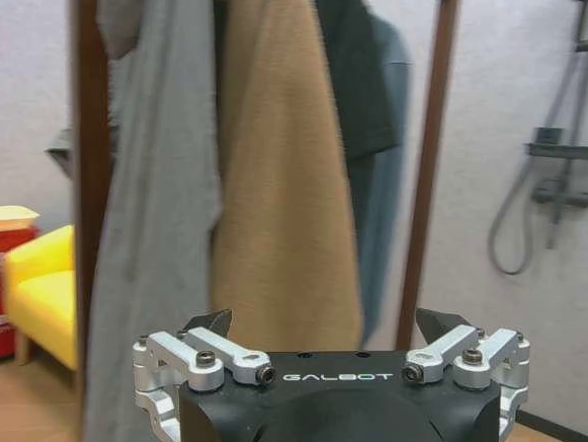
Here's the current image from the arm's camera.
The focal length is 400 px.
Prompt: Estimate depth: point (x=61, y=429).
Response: 130 centimetres

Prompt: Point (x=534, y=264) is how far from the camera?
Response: 155 centimetres

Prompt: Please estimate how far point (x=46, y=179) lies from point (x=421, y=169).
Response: 183 centimetres

